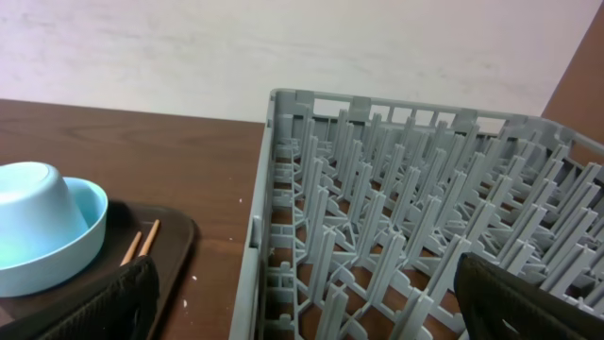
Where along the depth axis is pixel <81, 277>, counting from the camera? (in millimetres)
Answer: 267 mm.
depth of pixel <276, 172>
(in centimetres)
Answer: The depth is 43.0 cm.
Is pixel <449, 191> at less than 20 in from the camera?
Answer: Yep
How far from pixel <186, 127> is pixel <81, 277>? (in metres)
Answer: Estimated: 0.335 m.
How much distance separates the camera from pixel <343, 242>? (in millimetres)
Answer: About 327 mm from the camera.
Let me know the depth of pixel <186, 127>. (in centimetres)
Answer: Somewhere near 55.5 cm.
